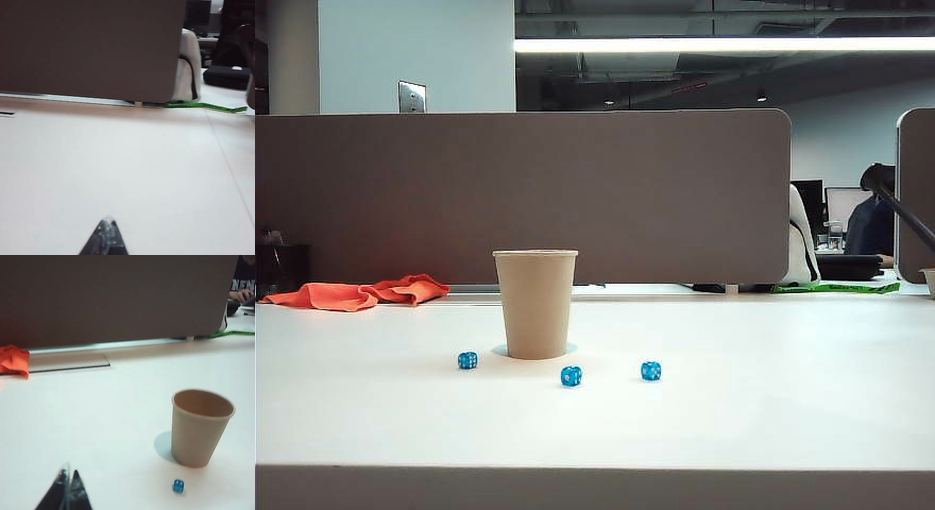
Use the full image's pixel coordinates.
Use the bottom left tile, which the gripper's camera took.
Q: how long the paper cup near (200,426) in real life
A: 0.109 metres
